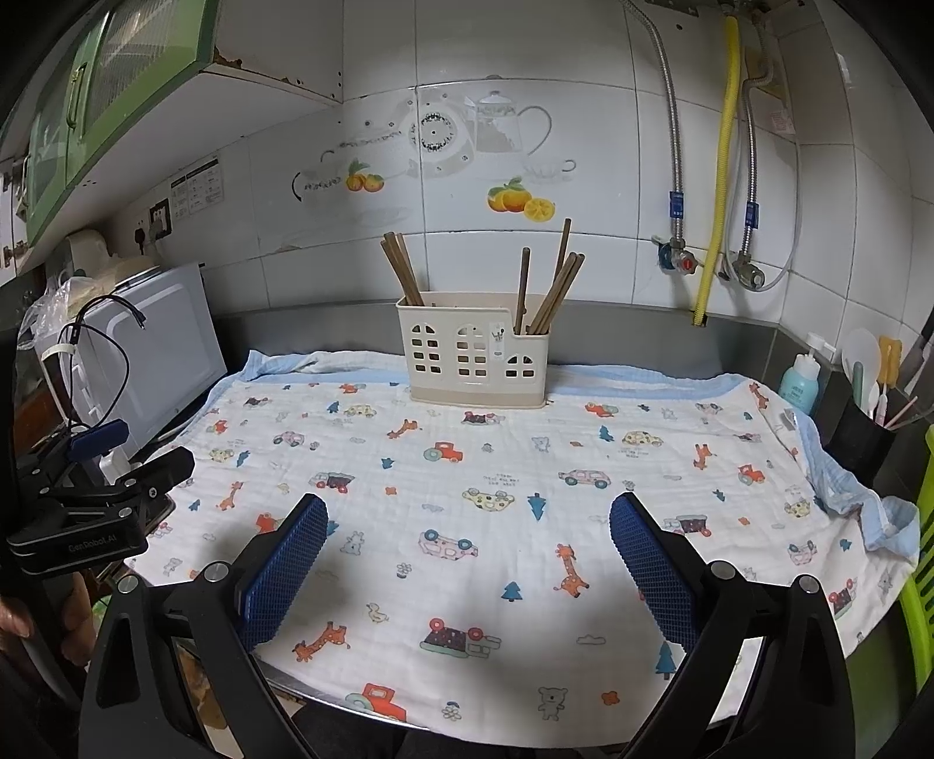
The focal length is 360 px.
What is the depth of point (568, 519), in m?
0.321
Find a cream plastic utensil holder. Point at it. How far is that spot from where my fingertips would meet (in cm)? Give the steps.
Where the fingertips would meet: pixel (469, 496), depth: about 12.9 cm
Cream plastic utensil holder: pixel (474, 350), depth: about 45.1 cm
Forward = object depth - fingertip depth = 45.1 - 12.9 = 32.2 cm
Right of the fingertips: about 1.0 cm
Down from the fingertips: about -9.6 cm
Total distance = sqrt(forward^2 + right^2 + down^2) = sqrt(32.2^2 + 1.0^2 + (-9.6)^2) = 33.6 cm
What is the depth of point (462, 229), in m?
0.508
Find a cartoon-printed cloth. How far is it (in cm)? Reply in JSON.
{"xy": [497, 497], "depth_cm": 35.1}
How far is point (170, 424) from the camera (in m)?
0.487
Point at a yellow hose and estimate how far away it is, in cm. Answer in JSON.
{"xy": [721, 174], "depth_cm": 34.3}
